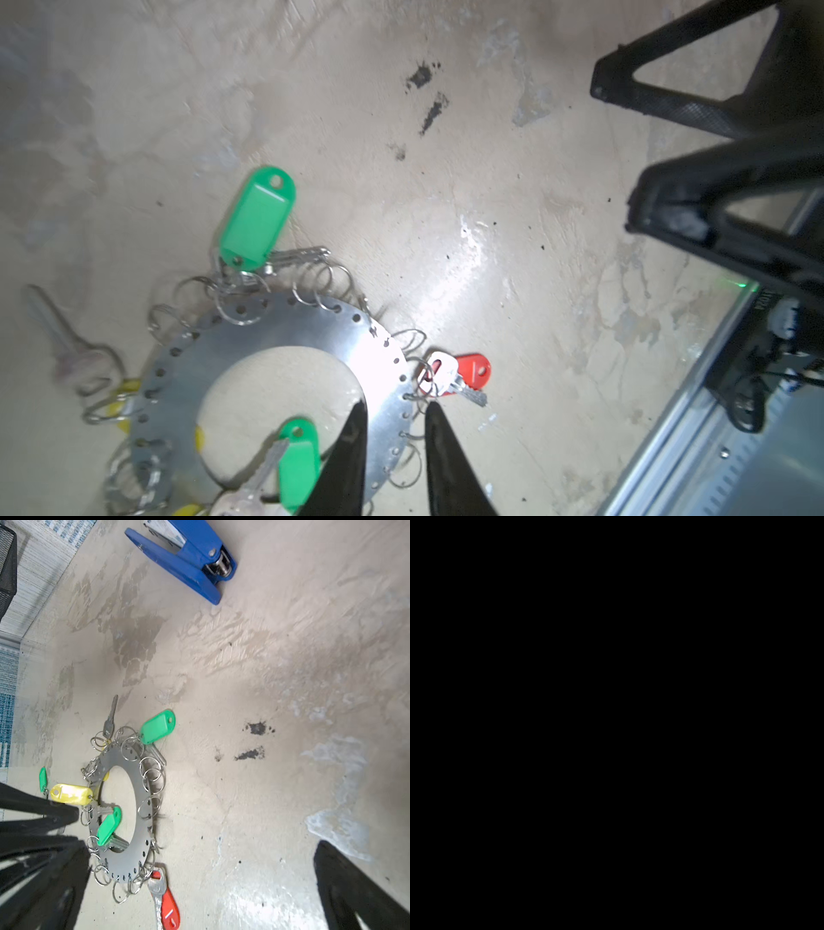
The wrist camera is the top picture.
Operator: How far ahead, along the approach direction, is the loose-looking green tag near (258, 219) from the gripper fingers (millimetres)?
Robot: 70 millimetres.
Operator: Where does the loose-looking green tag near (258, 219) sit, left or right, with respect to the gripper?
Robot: Left.
